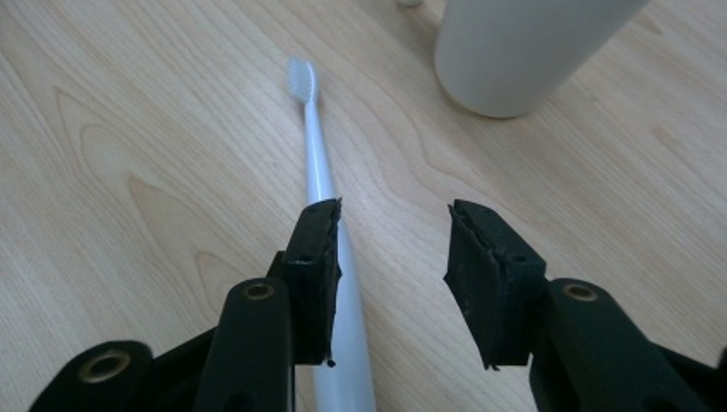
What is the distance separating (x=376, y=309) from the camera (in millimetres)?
181

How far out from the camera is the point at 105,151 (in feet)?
0.652

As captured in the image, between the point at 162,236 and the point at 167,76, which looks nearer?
the point at 162,236

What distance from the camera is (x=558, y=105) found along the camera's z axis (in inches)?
8.14

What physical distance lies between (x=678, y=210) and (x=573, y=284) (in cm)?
17.6

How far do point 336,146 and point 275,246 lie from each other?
0.201 ft

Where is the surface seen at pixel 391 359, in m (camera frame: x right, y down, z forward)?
(0.014, 0.073, 0.175)

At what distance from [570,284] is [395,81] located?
16.5cm

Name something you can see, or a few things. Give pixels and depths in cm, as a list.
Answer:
- long white plastic toothbrush (318, 162): 19.1 cm

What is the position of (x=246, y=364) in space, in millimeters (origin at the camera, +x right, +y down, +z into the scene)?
(-17, 22, 52)

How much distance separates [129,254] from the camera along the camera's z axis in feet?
0.610

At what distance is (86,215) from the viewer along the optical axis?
19.1 centimetres

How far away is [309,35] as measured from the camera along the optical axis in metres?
0.216

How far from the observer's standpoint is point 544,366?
0.066m

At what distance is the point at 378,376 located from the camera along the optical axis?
174 millimetres

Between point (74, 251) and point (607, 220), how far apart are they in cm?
27.2

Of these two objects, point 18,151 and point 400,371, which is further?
point 18,151
